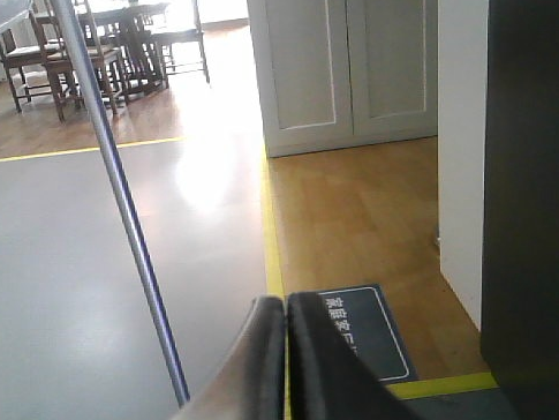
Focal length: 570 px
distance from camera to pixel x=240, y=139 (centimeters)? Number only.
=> 342.2
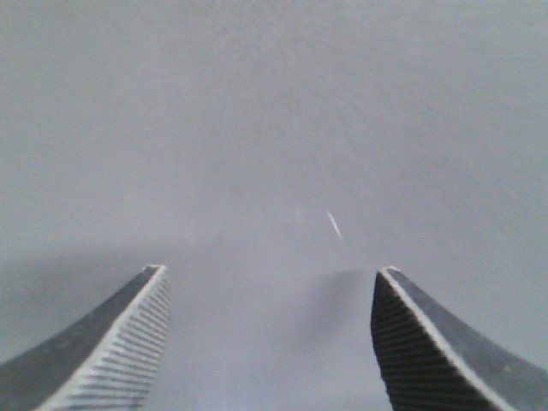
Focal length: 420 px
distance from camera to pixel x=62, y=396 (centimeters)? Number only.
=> 6.1
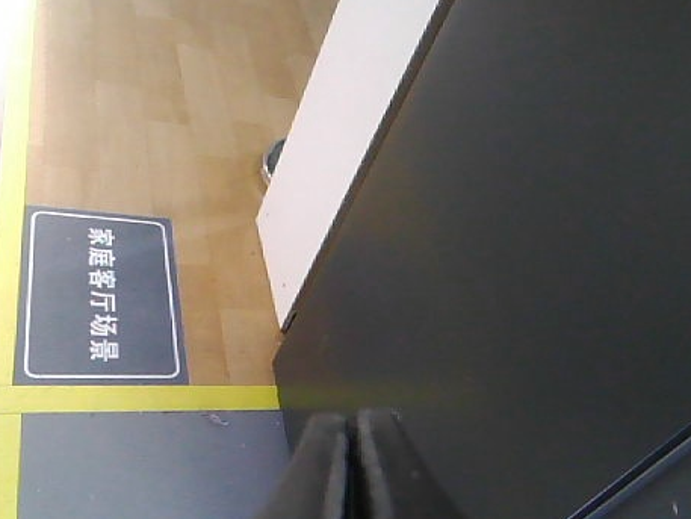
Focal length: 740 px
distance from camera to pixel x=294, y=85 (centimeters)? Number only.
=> 225.0
